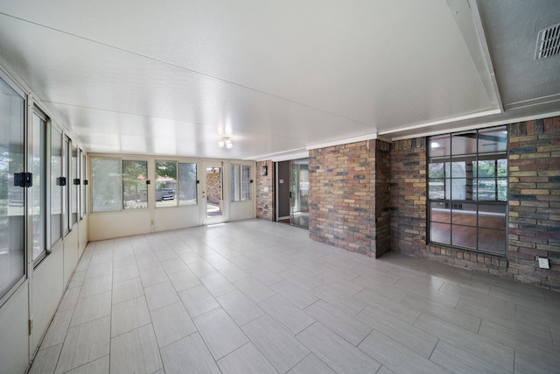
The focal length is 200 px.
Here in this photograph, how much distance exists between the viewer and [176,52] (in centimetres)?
138

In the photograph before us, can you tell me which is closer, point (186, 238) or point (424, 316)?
point (424, 316)

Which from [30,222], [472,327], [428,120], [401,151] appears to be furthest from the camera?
[401,151]

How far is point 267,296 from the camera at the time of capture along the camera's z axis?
8.46 ft

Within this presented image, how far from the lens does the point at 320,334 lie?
6.37 ft

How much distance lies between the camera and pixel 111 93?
2.01 meters

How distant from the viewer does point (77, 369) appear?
1608 mm

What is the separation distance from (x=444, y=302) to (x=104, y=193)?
742 cm

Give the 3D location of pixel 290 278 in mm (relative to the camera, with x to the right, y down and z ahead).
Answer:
(165, 1372, 3064)

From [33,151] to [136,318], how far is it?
6.33 ft

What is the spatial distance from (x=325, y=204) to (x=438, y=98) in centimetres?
287

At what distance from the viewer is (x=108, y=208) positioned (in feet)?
18.0

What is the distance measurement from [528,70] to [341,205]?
10.1 feet

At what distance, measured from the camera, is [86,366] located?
1.63 m

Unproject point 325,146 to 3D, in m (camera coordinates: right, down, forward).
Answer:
(1.05, -0.92, 4.66)

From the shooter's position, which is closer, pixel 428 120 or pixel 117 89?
pixel 117 89

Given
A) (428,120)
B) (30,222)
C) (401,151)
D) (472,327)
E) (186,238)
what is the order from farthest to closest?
(186,238) > (401,151) > (428,120) > (472,327) > (30,222)

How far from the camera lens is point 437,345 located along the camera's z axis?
5.90 feet

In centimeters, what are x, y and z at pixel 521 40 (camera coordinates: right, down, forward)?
(154, -94, 130)

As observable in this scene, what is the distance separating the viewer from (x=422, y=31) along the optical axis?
1.22 meters

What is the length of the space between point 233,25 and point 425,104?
7.60 feet

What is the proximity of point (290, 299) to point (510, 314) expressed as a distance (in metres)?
2.38

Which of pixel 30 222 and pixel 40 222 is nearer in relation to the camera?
pixel 30 222
